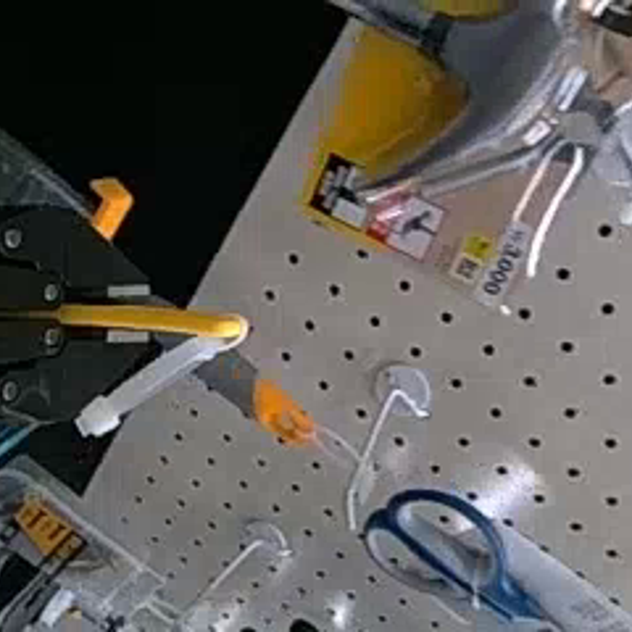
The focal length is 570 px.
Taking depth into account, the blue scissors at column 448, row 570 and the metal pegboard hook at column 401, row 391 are 10 centimeters apart.
